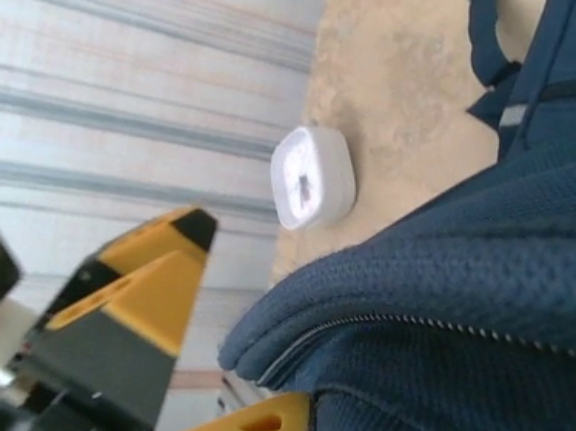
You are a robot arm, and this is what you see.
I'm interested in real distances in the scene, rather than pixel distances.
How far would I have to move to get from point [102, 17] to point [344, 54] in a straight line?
About 0.259 metres
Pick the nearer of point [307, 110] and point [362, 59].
Point [362, 59]
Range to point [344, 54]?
About 0.614 metres
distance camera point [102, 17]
About 0.644 metres
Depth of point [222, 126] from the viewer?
About 0.723 metres
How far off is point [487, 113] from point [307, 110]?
About 0.294 metres
